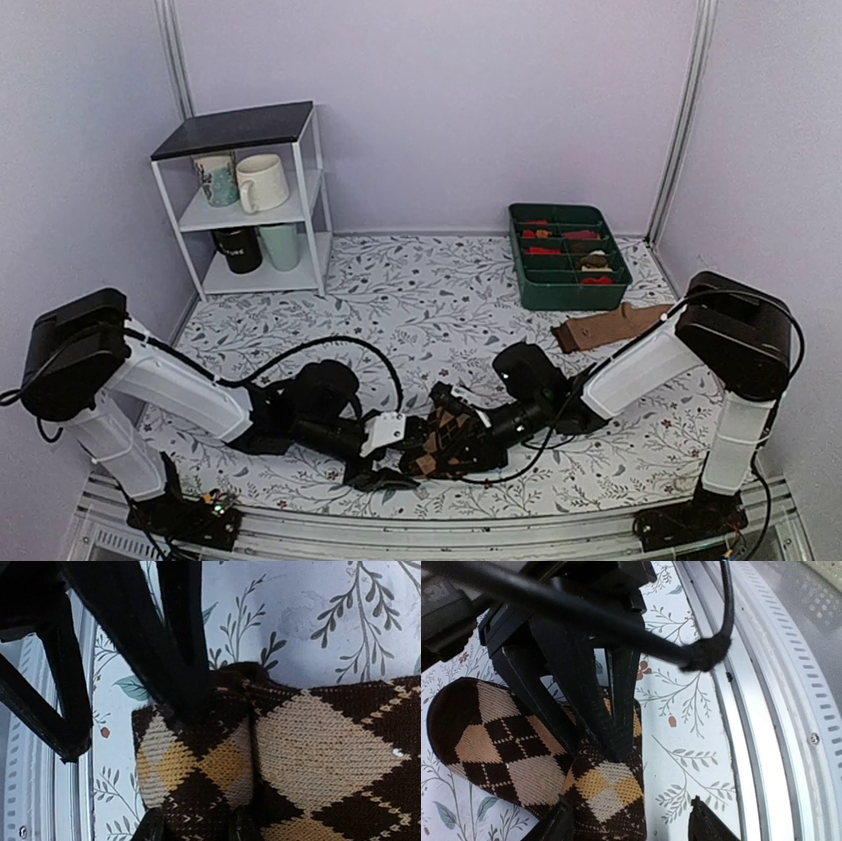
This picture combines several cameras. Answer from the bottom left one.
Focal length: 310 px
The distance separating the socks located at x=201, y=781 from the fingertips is 2.3 cm.
